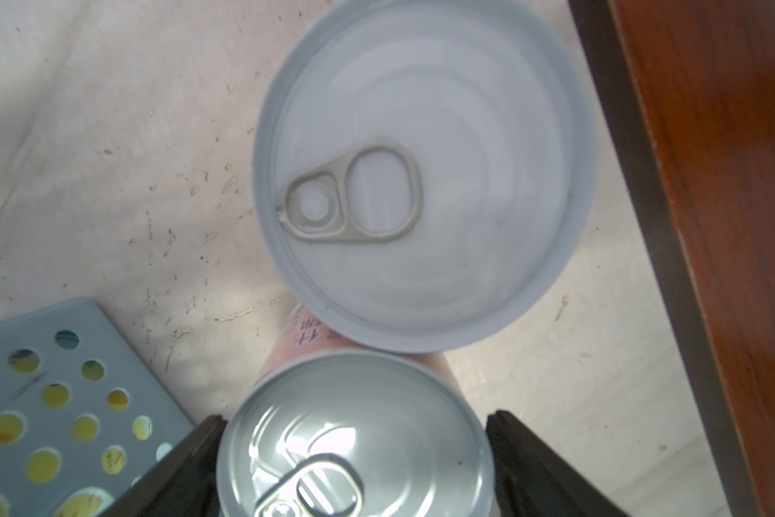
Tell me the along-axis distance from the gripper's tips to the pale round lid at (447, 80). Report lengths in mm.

10mm.

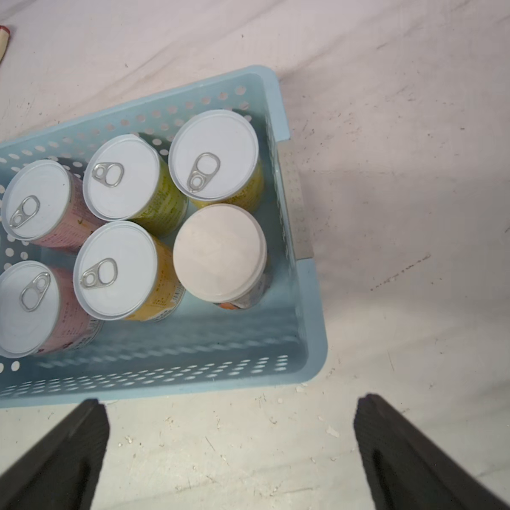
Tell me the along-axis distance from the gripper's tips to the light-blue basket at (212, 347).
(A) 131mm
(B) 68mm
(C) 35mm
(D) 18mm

A

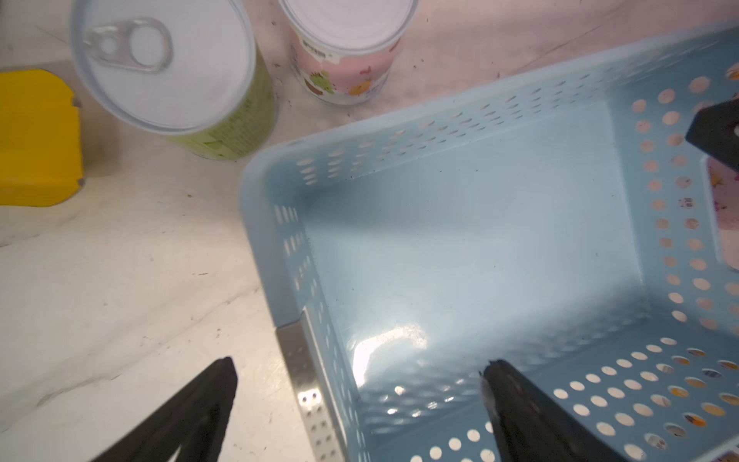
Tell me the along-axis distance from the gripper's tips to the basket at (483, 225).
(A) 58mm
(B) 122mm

B

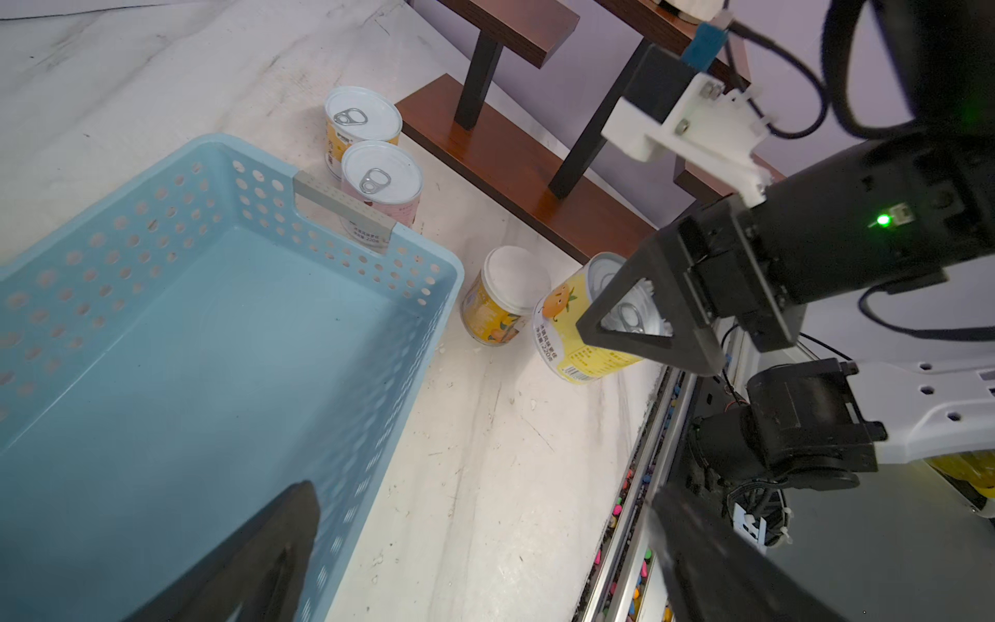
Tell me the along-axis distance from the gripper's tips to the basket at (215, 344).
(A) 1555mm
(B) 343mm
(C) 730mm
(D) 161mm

D

